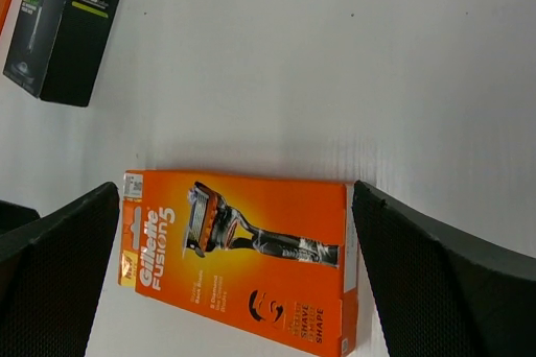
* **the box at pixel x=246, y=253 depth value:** 0.27 meters
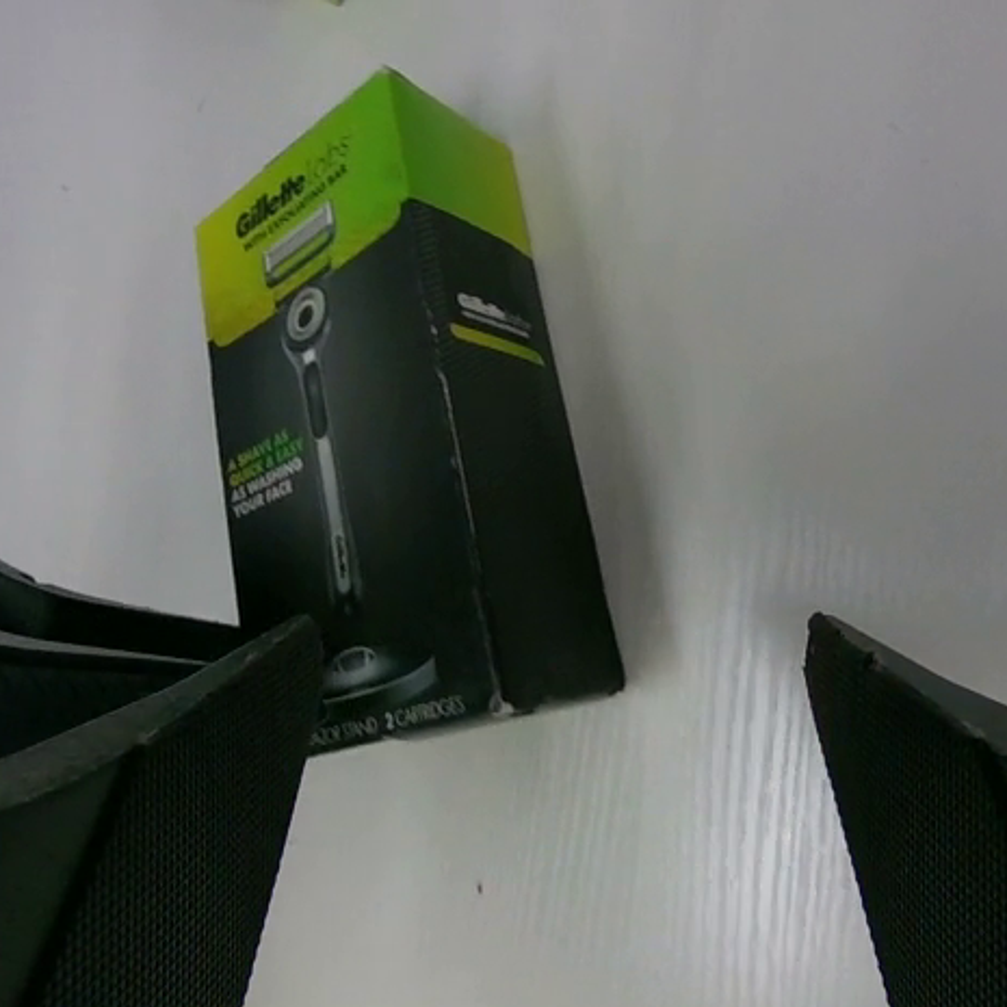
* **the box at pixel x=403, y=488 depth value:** 0.22 meters
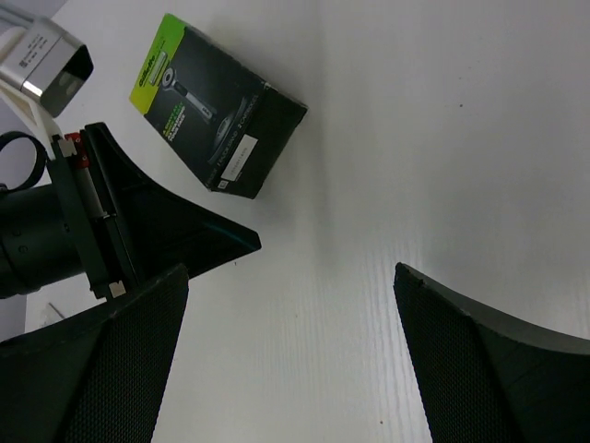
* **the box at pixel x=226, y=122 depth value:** 0.28 meters
